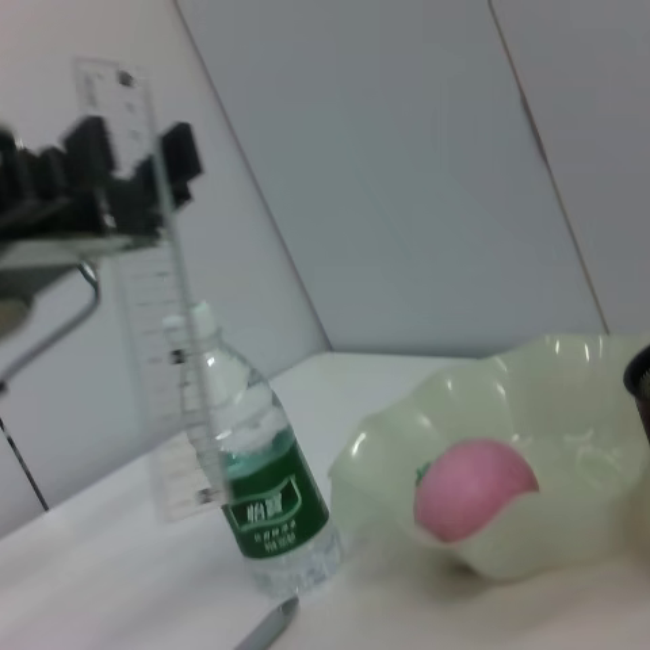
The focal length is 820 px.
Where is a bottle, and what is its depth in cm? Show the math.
Pixel: (278, 515)
Edge pixels: (195, 329), (310, 588)
Span in the image = √((310 - 195)² + (588 - 329)²) = 283 px
True span ≈ 16.9 cm
Distance = focal length · true span / span in the image = 820 · 16.9 / 283 = 49.0 cm
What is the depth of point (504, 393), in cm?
53.7
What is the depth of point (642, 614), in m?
0.355
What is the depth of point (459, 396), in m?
0.543
